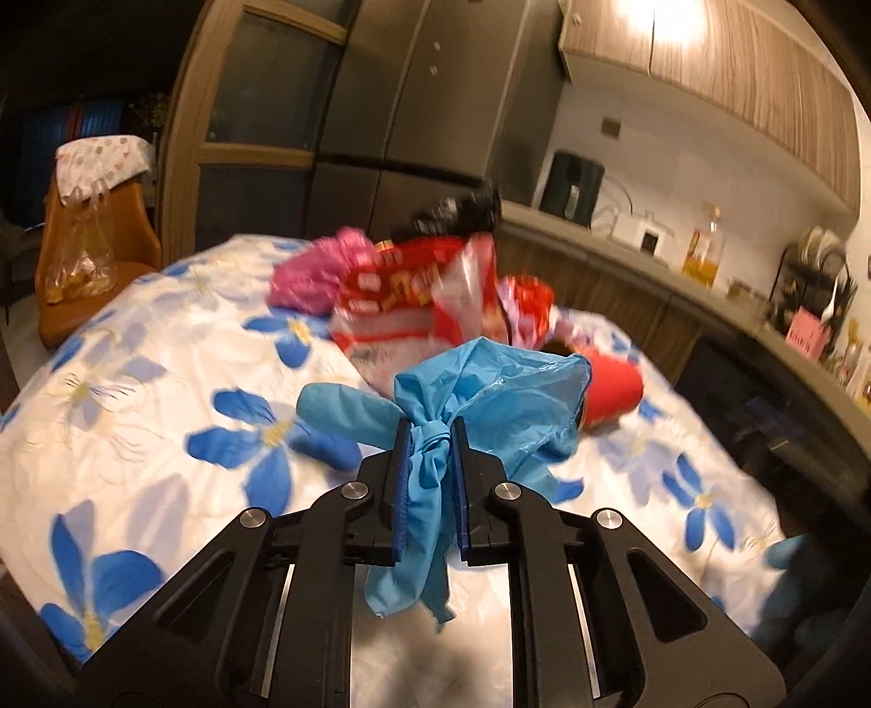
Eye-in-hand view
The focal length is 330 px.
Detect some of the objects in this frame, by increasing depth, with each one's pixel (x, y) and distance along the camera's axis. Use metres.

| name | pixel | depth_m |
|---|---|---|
| red cup | [615, 389] | 0.229 |
| red plastic bag | [419, 299] | 0.234 |
| black plastic bag | [479, 211] | 0.266 |
| pink plastic bag | [310, 281] | 0.283 |
| red plastic bag | [527, 301] | 0.380 |
| gray refrigerator | [431, 101] | 0.827 |
| white toaster | [643, 233] | 0.968 |
| black air fryer | [573, 185] | 1.086 |

